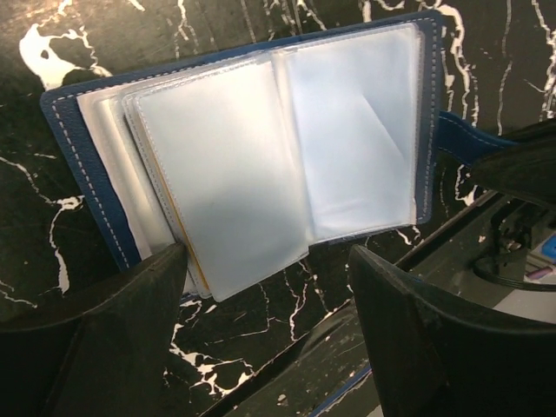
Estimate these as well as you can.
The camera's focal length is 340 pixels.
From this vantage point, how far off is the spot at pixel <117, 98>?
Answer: About 11.5 centimetres
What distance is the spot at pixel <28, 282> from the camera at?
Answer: About 13.3 centimetres
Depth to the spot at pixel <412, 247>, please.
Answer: About 24.2 centimetres
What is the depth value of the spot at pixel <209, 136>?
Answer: About 13.0 centimetres
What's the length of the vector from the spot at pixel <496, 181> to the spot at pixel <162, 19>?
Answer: About 15.0 centimetres
